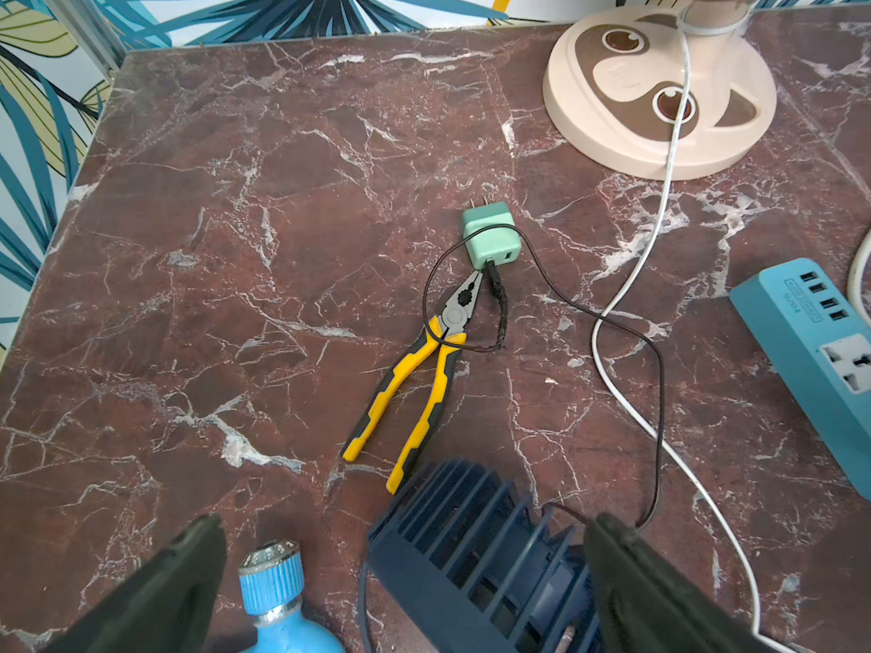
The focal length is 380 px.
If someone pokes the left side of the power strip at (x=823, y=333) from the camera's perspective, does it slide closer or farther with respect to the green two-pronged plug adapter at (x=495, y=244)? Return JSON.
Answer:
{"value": "farther"}
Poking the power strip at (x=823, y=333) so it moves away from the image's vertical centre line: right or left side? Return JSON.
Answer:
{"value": "left"}
